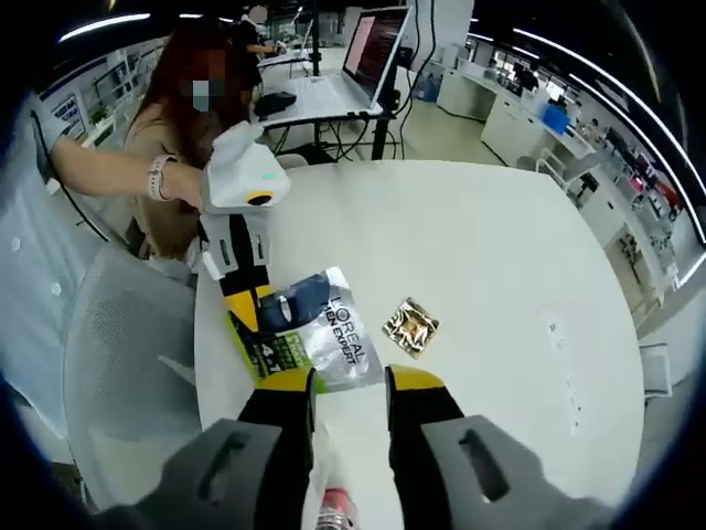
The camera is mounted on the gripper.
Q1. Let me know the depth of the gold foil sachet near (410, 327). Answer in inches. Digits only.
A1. 12.0

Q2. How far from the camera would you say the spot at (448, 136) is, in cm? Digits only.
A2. 223.8

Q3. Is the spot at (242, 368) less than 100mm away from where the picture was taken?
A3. No.

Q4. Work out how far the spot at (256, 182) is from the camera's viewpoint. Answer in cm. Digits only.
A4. 17.8

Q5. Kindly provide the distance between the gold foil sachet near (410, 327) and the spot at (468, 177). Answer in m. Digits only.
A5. 0.439

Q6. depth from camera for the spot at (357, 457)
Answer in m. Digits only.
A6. 0.207

